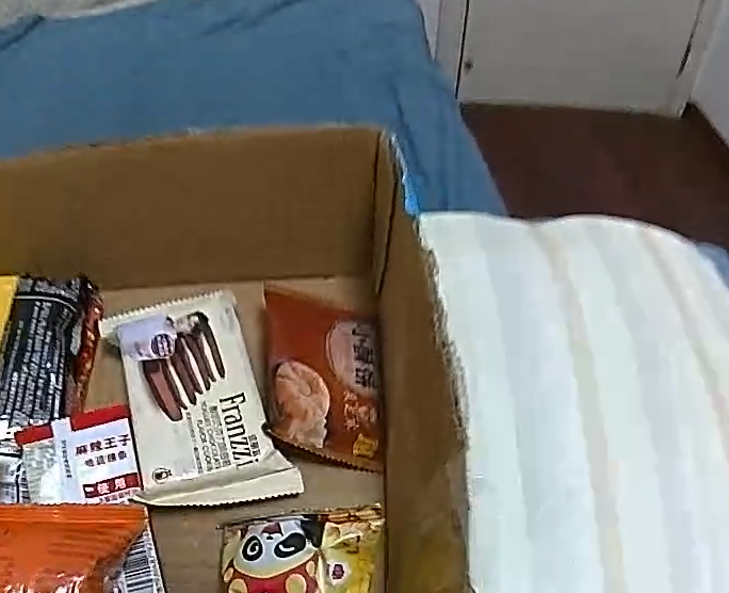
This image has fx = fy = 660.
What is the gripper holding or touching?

No gripper is visible, so it can't be seen holding or touching anything.

How far does the camera sit from the striped blanket at pixel (x=620, y=474)? (in m) A rough figure will do. Leave out the unit.

0.37

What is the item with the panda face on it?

A yellow snack packet

Checking: how far is the surface at (x=385, y=116) from my camera right now? (in m) A rough figure will do. Leave out the unit.

1.18

Camera-to-surface at (x=373, y=391) range? (in m) A rough figure will do. Leave out the unit.

0.37

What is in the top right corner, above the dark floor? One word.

Door

